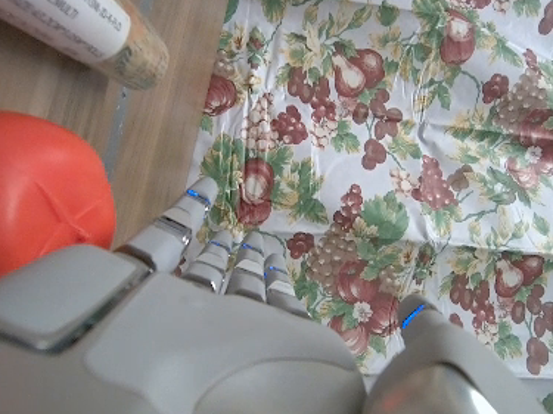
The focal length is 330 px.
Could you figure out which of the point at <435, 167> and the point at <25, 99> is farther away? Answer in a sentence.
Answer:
Of the pair the point at <435, 167> and the point at <25, 99>, the one farther out is the point at <435, 167>.
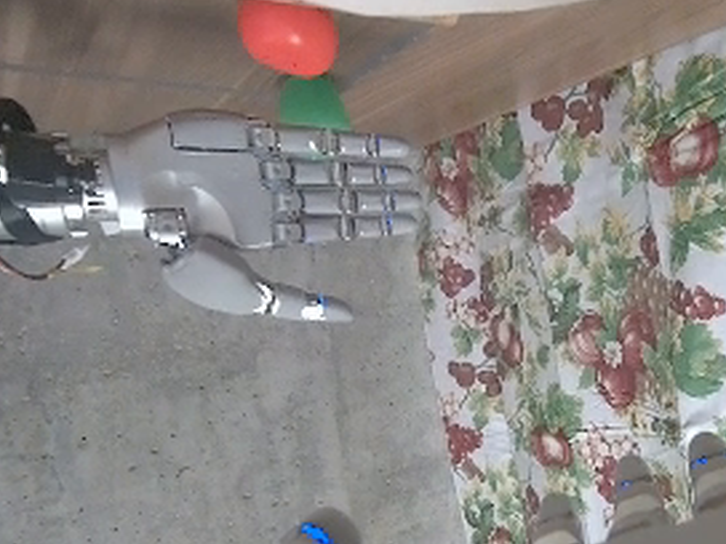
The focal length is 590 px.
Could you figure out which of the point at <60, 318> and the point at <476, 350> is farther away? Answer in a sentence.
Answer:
Of the pair the point at <60, 318> and the point at <476, 350>, the one farther out is the point at <476, 350>.
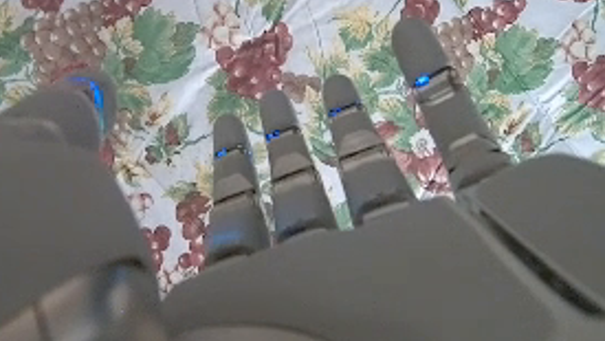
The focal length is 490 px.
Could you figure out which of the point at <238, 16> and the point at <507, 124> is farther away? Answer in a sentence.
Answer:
Of the pair the point at <238, 16> and the point at <507, 124>, the one farther out is the point at <507, 124>.
